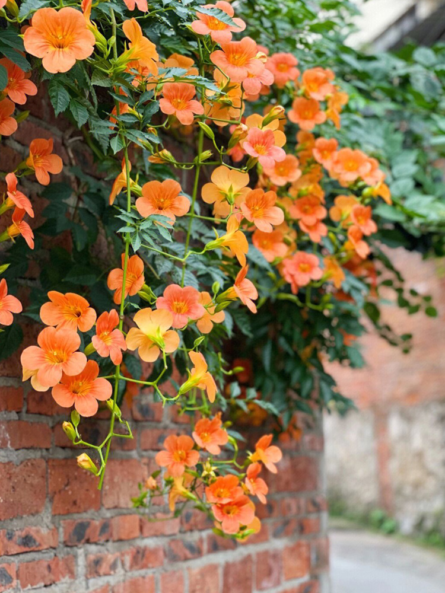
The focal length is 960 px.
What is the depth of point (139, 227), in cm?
105.3
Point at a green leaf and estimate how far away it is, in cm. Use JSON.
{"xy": [58, 96], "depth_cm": 103.1}
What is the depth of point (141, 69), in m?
1.085
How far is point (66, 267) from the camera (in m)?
1.205
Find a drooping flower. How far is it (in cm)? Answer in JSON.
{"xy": [59, 38], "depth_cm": 97.2}
